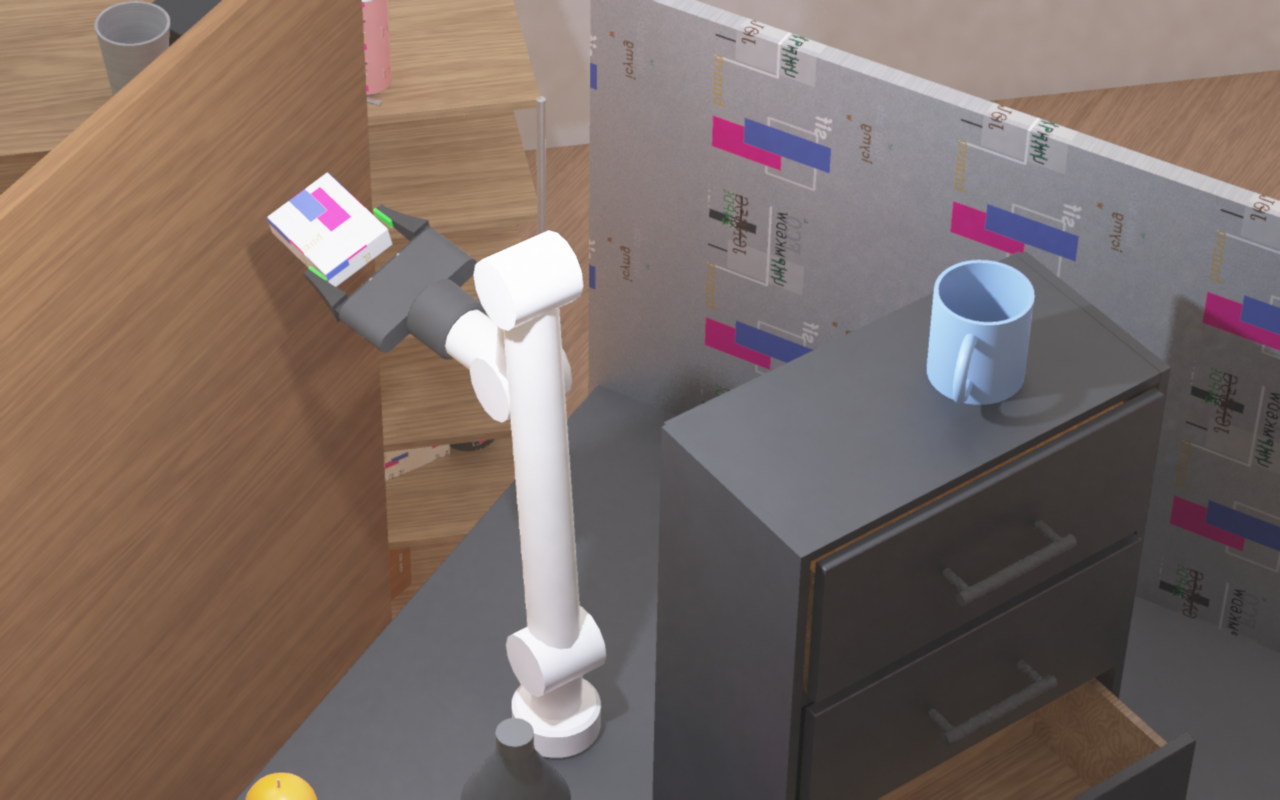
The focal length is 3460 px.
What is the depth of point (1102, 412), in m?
2.817
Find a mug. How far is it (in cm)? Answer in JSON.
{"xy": [980, 332], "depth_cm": 267.3}
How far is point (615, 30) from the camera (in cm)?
316.8
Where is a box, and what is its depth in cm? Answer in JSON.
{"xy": [329, 230], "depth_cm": 309.1}
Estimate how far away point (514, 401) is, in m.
2.872
